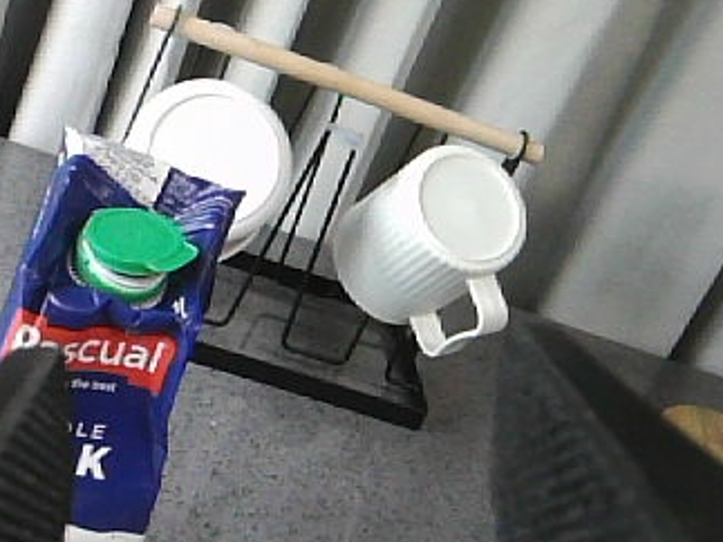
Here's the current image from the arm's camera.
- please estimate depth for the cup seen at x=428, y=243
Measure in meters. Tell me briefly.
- The cup seen at x=428, y=243 appears at a camera distance of 0.59 meters.
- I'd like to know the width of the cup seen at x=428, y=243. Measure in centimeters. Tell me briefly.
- For the cup seen at x=428, y=243, the width is 12 centimeters.
